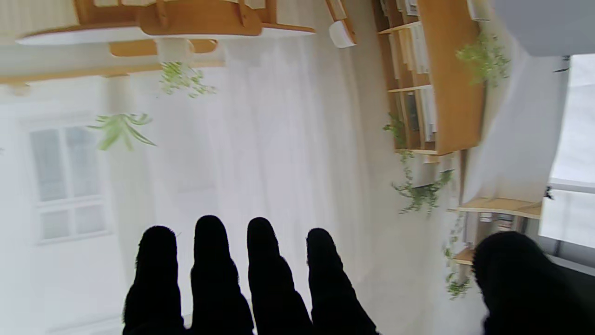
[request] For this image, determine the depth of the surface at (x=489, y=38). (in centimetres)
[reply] About 57.0 centimetres
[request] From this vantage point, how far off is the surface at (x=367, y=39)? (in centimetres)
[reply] About 46.8 centimetres
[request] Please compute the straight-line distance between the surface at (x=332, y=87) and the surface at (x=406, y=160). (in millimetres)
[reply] About 201 millimetres
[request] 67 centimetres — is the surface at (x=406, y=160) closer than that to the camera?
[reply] Yep
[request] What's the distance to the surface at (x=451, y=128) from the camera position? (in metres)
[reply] About 0.529 metres
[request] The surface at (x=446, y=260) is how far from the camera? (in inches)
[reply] About 23.3 inches
